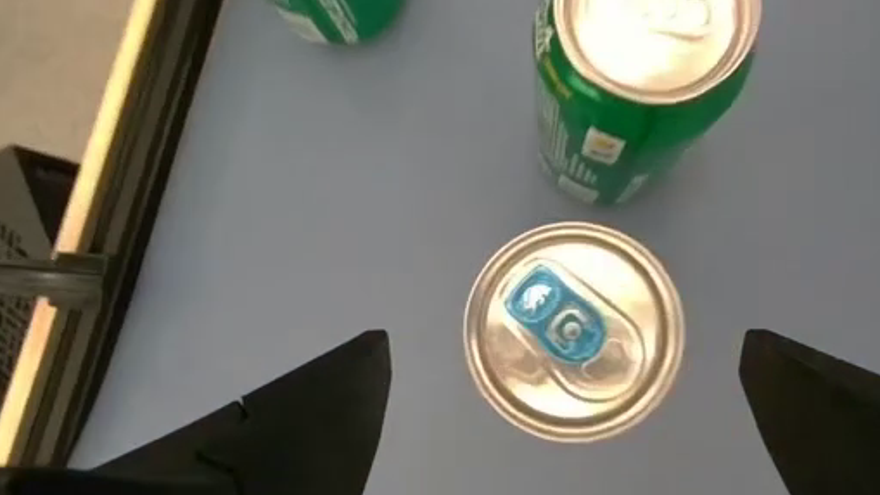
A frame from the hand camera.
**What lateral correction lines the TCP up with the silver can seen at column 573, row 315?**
0.4 cm to the right

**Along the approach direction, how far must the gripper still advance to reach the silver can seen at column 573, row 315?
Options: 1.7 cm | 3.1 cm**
3.1 cm

